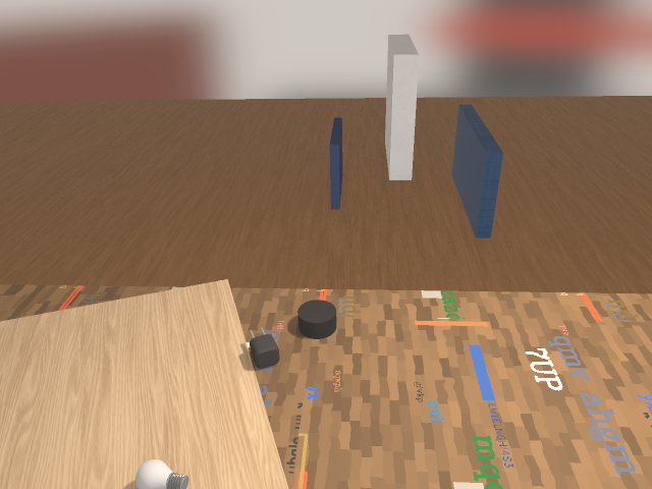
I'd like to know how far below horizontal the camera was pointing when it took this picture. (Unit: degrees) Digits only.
30
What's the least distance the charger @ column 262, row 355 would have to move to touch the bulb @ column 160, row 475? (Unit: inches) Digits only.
5.9
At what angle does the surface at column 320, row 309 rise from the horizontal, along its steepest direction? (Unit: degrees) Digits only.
0
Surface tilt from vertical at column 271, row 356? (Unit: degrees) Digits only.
1
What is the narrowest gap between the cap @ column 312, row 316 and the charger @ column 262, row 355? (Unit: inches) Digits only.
1.7
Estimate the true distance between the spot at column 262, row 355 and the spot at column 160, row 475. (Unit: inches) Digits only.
6.6
